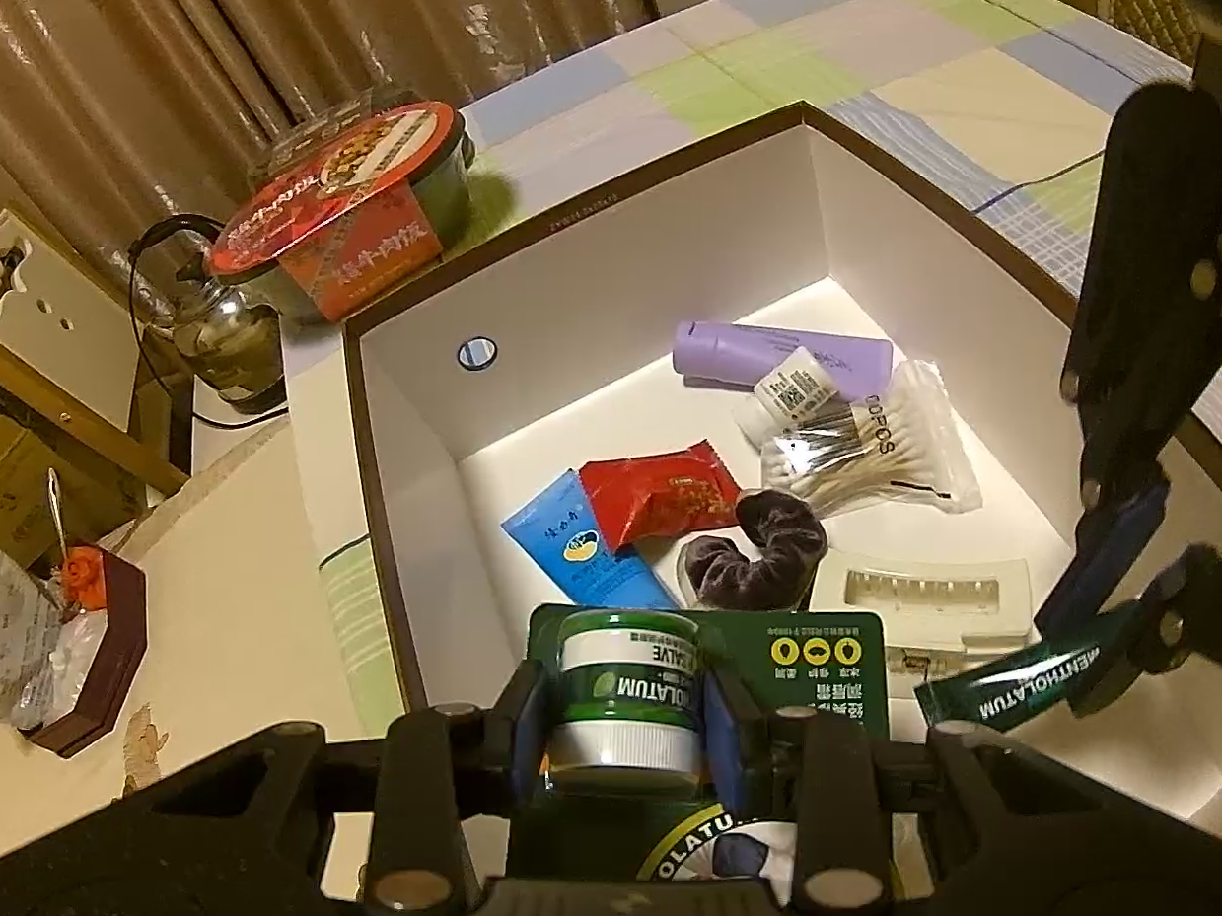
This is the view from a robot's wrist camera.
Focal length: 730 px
Do you know how wide the packet @ 657,496 is? Answer in a sentence. -> The width of the packet @ 657,496 is 3.6 cm.
The white box @ 783,220 — depth? Answer in a sentence. -> Judging by eye, the white box @ 783,220 is 35.4 cm from the camera.
What is the length of the packet @ 657,496 at its widest or tallest, whichever is longer? Answer in a sentence. -> The true length of the packet @ 657,496, not its pixel size, is 6.7 cm.
